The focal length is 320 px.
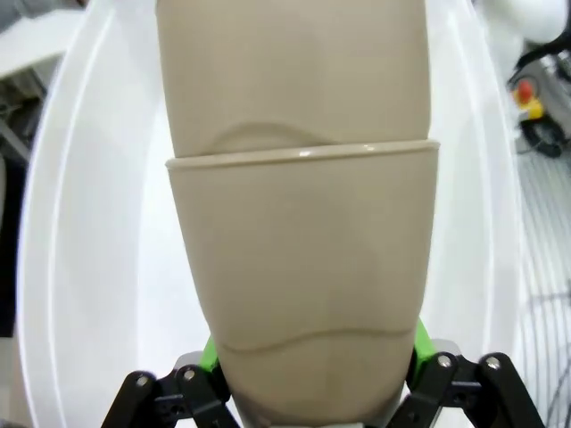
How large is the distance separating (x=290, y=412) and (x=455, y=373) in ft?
0.18

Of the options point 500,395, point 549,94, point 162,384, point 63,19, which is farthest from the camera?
point 63,19

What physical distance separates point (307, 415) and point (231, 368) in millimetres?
29

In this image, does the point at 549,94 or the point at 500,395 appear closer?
the point at 500,395

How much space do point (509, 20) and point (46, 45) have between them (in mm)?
1159

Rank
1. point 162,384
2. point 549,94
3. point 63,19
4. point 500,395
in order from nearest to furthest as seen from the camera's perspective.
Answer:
point 500,395 → point 162,384 → point 549,94 → point 63,19

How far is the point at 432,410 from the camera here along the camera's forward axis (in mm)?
73

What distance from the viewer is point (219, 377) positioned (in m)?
0.10

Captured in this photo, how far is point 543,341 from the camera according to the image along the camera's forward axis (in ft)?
1.39

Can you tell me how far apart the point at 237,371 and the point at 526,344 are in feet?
1.90

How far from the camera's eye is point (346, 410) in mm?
90

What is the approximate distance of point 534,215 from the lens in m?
0.54

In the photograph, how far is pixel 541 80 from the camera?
0.65m

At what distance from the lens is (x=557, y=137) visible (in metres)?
0.63

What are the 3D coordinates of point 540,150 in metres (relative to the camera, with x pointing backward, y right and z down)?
(-0.618, 0.632, -0.175)

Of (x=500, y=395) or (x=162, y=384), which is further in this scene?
(x=162, y=384)

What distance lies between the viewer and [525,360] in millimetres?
415

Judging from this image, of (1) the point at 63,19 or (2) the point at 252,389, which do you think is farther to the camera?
(1) the point at 63,19

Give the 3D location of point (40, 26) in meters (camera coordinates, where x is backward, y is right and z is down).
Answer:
(-0.771, -0.902, -0.711)

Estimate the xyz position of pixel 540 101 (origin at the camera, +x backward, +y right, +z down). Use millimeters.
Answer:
(-625, 670, -316)

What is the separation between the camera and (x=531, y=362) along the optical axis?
1.350ft

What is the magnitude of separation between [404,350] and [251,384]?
4.8 cm
